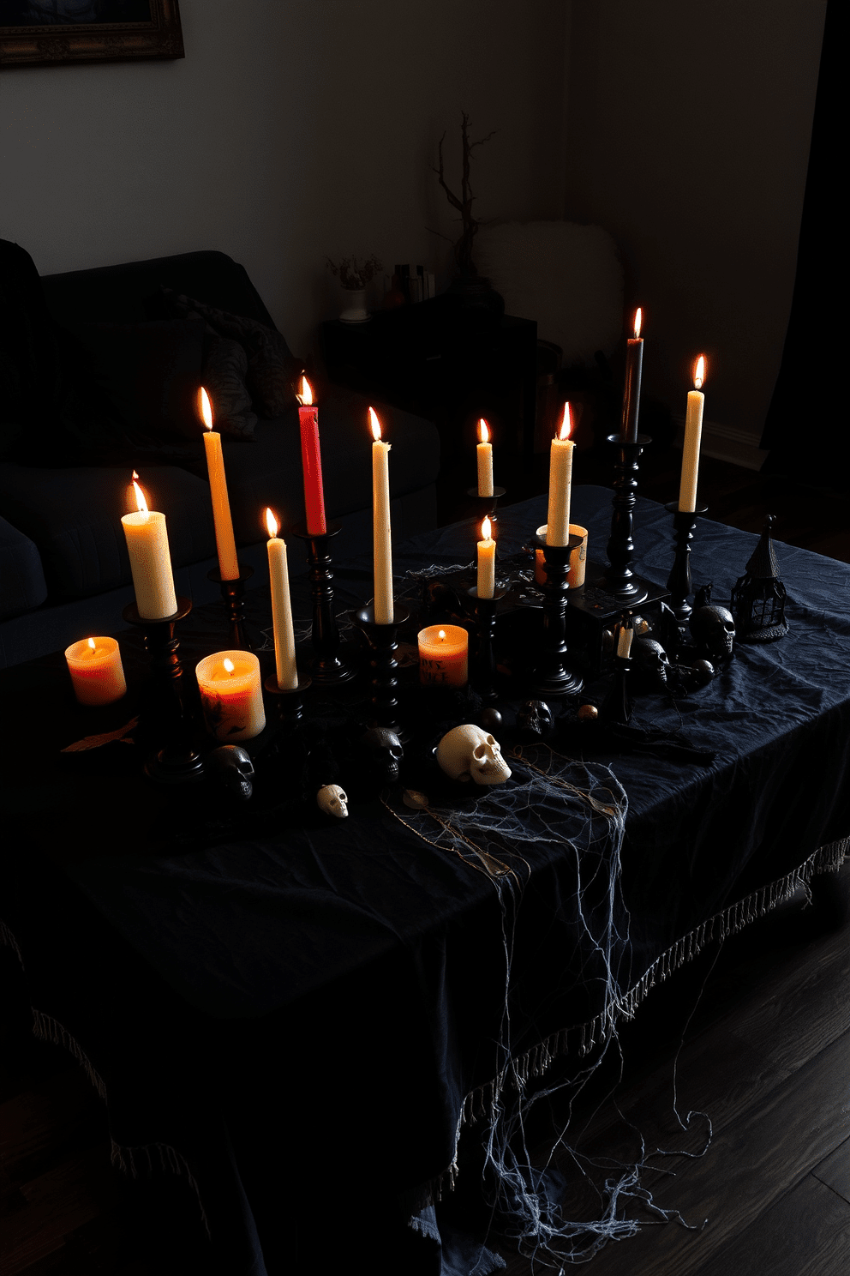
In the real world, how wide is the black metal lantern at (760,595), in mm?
69 mm
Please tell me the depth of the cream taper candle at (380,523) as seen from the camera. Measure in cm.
155.0 cm
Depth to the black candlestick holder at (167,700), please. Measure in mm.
1547 mm
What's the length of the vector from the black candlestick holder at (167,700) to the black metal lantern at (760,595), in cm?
77.0 cm
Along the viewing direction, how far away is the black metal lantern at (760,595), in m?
1.835 m
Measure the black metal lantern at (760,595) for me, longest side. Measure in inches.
6.4 in
